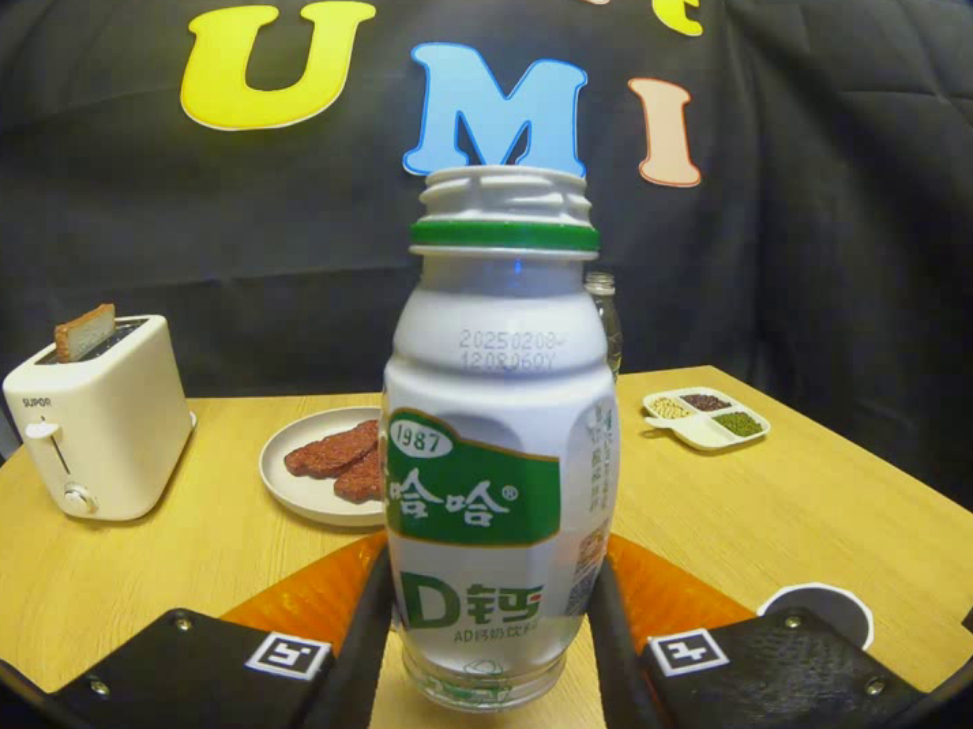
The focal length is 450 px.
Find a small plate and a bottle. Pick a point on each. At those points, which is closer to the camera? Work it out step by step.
Small plate: at (303, 493), depth ≈ 37.7 cm
Bottle: at (498, 408), depth ≈ 7.7 cm
Comparison: 7.7 < 37.7
Closer to the camera: bottle
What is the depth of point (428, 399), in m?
0.080
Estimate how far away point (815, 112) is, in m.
0.692
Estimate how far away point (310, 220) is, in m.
0.600
